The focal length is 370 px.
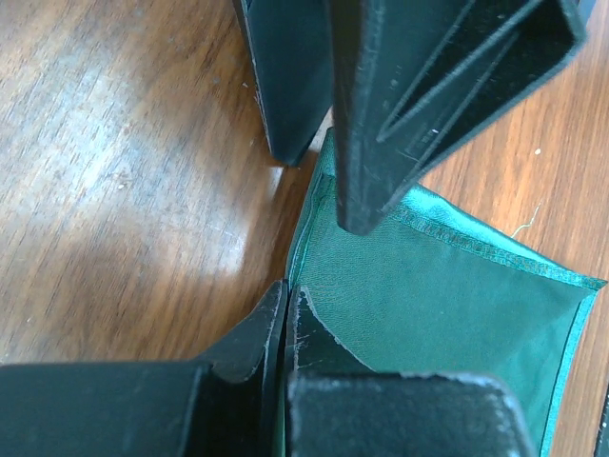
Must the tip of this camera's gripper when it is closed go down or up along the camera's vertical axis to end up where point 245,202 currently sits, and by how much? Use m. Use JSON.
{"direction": "up", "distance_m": 0.037}

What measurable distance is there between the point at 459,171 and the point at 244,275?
14.1 cm

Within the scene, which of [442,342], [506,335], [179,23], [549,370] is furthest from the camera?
[549,370]

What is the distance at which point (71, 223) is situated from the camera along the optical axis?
0.131 m

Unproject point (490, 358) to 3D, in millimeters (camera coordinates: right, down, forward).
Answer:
(109, 77, 223)

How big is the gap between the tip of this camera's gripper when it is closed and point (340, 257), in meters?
0.039

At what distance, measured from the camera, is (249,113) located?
16.0 cm

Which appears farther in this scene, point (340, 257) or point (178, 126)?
point (340, 257)

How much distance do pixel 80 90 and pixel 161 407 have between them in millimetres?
139

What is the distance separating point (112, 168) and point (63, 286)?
0.046 metres

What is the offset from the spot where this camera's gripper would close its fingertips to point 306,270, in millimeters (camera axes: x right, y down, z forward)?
(6, -6, 22)

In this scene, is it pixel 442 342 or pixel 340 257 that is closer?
pixel 340 257

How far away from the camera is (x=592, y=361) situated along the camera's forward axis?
28.9cm

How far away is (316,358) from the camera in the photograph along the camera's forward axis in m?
0.077

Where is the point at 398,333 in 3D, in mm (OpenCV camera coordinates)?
(46, 54, 194)

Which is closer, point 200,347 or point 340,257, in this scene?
point 200,347

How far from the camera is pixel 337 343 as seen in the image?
0.290ft

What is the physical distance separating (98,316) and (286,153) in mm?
97

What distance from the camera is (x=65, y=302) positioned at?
130 millimetres

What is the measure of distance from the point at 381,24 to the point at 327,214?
0.104 m

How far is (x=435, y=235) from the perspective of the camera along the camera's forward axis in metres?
0.202

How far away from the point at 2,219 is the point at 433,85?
0.461 feet

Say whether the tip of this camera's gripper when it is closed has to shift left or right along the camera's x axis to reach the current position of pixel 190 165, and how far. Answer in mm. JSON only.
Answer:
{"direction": "left", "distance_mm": 40}

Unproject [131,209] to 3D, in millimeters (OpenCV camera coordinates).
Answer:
(-68, -8, 140)

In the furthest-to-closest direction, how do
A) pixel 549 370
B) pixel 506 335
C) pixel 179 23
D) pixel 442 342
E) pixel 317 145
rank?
pixel 549 370 > pixel 506 335 > pixel 442 342 > pixel 317 145 > pixel 179 23

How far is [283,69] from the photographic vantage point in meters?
0.138

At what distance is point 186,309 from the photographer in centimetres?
14.9
